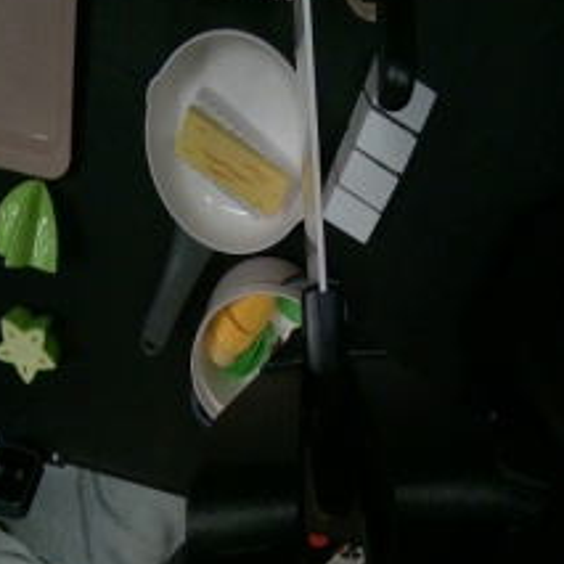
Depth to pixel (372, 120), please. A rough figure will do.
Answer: Approximately 0.26 m.
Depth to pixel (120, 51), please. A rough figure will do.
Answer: Approximately 0.29 m.
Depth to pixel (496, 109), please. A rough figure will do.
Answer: Approximately 0.29 m.
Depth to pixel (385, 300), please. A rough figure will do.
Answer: Approximately 0.36 m.
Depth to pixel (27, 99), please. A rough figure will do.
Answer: Approximately 0.29 m.
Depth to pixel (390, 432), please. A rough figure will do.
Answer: Approximately 0.08 m.
